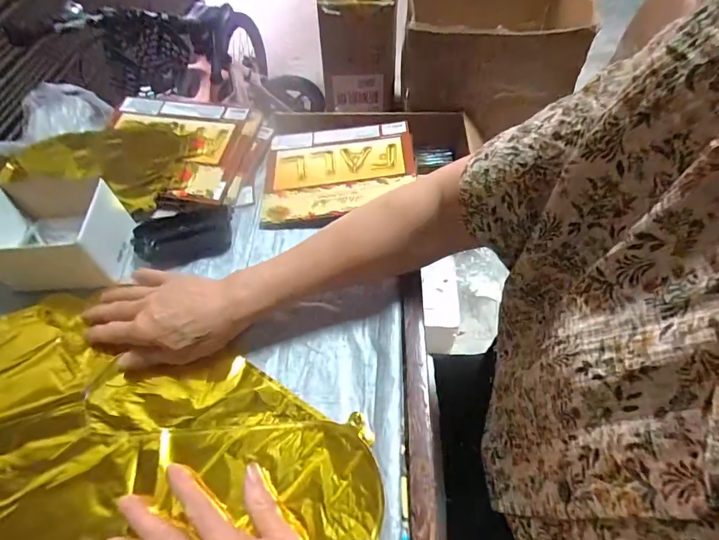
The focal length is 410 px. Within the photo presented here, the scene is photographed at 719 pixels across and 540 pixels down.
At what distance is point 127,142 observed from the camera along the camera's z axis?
54.5 cm

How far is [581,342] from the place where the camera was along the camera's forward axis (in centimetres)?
24.7

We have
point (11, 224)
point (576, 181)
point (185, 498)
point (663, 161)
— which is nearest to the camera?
point (663, 161)

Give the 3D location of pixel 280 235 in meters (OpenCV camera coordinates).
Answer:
(-0.096, -0.041, 0.495)

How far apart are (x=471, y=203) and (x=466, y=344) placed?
0.932 meters

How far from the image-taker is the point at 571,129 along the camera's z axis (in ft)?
0.868

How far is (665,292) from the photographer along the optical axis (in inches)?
8.34

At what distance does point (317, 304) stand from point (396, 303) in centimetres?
8.3

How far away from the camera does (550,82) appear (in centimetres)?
131.1

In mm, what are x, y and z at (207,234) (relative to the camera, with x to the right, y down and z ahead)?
(-181, -42, 489)

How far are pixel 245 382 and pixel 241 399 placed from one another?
0.053 feet

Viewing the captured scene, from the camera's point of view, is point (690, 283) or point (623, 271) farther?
point (623, 271)

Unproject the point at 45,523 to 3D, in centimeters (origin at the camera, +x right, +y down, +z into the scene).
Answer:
(-25.5, 20.6, 33.3)

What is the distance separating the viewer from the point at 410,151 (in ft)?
1.784

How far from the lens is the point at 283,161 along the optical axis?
557 mm

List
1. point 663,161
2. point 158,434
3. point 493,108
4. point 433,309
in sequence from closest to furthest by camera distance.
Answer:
point 663,161 < point 158,434 < point 433,309 < point 493,108

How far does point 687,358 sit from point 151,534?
0.370 m

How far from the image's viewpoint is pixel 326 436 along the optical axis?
1.166 ft

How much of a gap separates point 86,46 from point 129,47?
0.327 feet

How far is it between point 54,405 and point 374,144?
1.494 feet

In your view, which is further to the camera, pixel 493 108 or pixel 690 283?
pixel 493 108

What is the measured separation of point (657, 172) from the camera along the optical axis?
0.226 m

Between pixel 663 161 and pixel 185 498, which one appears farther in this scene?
pixel 185 498
